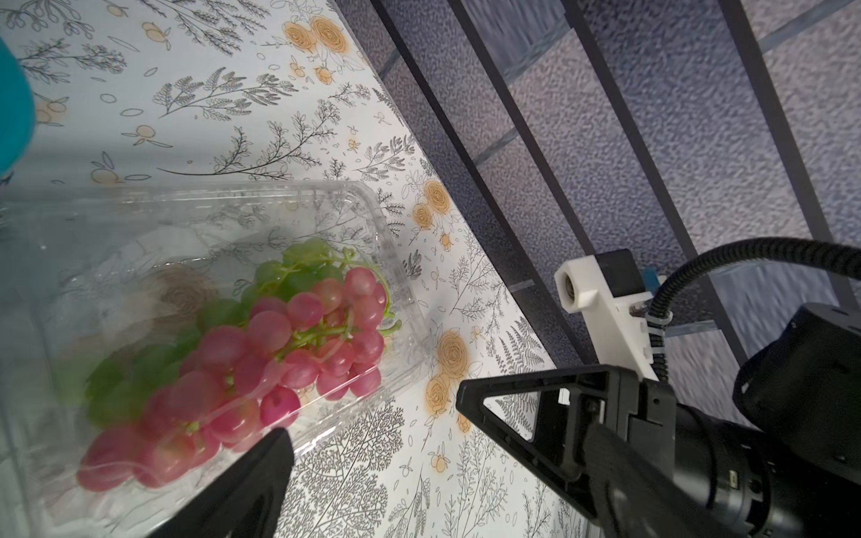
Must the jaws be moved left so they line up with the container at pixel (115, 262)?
Yes.

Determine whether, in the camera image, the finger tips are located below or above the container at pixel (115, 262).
In the camera image, the finger tips are below the container at pixel (115, 262).

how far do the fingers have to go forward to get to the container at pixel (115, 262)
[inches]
Close to 3.3 in.

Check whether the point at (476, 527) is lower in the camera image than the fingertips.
Yes.

